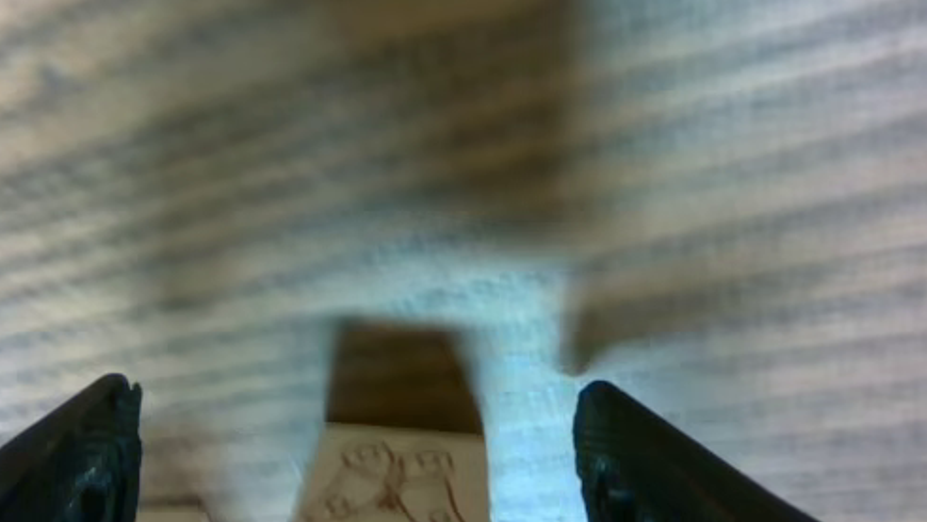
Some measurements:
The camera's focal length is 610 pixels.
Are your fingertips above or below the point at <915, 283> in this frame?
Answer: below
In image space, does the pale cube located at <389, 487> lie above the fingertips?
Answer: no
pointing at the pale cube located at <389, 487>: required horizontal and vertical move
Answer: 3mm to the right, 15mm down
